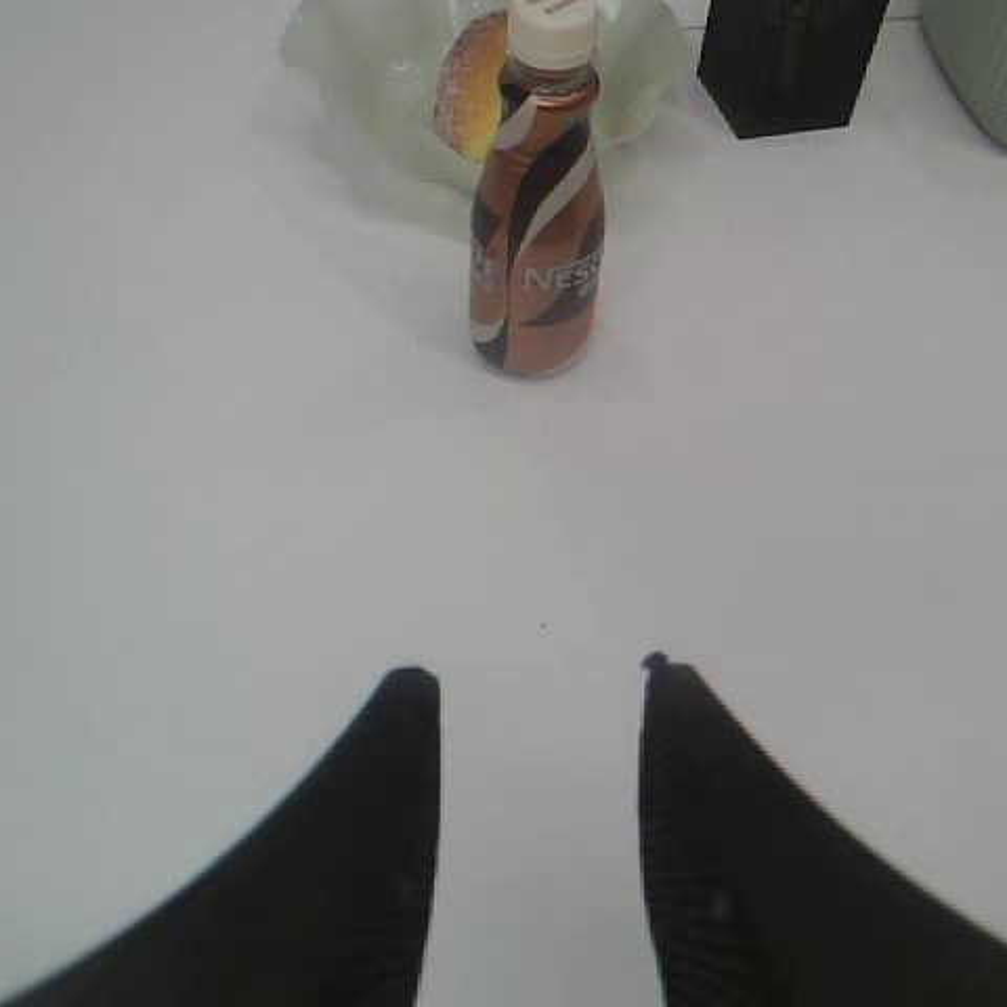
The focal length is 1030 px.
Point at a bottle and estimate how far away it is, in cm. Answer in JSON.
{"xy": [536, 242], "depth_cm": 41.7}
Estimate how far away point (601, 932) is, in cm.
33.3
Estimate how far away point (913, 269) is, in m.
0.54
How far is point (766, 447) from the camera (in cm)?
46.0
